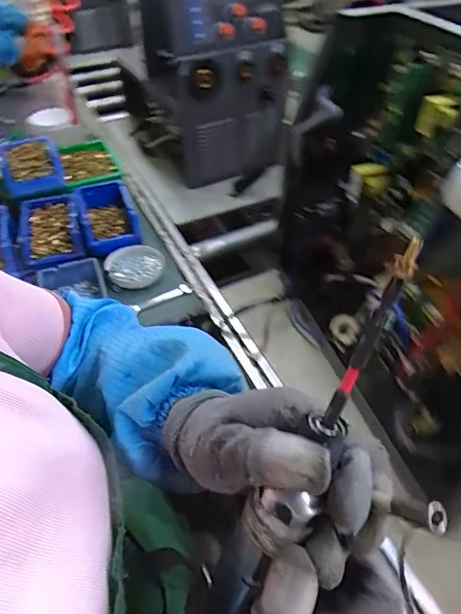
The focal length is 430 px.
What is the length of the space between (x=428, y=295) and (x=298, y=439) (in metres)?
0.388

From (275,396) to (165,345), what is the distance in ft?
0.354

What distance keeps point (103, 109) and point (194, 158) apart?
1.552 ft

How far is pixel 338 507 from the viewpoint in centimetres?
20.0

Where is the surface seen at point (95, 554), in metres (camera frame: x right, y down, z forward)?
(-0.076, 0.139, 0.239)

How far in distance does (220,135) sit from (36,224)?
16.85 inches

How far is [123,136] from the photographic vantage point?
3.862 feet

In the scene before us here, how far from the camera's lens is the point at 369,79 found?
567mm

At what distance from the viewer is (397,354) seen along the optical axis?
0.579m

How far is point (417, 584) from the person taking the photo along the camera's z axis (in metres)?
0.467

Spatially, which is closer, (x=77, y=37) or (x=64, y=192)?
(x=64, y=192)

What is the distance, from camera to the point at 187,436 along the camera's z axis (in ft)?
0.823

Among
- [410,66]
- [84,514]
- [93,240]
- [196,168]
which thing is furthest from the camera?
[196,168]

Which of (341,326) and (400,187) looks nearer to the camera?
(400,187)

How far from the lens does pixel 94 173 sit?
0.915m

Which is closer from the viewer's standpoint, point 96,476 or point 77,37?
point 96,476

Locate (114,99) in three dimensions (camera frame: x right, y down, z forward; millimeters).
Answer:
(-347, -622, 1277)

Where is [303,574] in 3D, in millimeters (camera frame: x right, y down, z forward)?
(34, 124, 198)

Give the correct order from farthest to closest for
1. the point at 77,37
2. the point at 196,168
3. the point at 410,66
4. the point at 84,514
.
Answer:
the point at 77,37, the point at 196,168, the point at 410,66, the point at 84,514

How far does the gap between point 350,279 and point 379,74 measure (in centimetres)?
32.2

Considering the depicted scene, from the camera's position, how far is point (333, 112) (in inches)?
22.54

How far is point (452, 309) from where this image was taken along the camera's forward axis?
20.02 inches

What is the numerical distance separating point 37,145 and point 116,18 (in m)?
1.019
